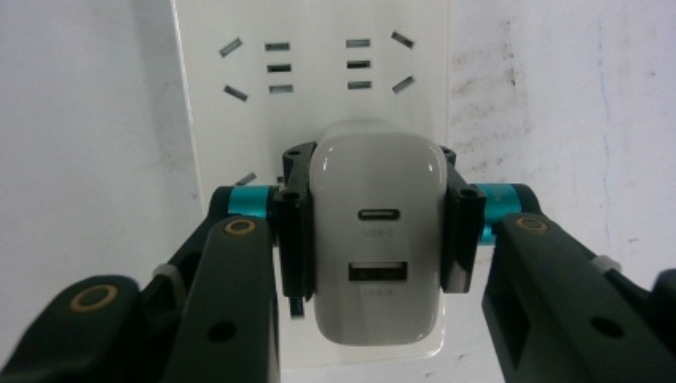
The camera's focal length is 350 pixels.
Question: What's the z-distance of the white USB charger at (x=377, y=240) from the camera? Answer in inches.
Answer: Approximately 3.4 inches

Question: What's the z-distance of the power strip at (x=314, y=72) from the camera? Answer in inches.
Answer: Approximately 4.3 inches

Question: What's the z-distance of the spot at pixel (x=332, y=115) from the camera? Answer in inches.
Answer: Approximately 4.5 inches

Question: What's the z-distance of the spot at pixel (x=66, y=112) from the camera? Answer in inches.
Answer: Approximately 5.3 inches

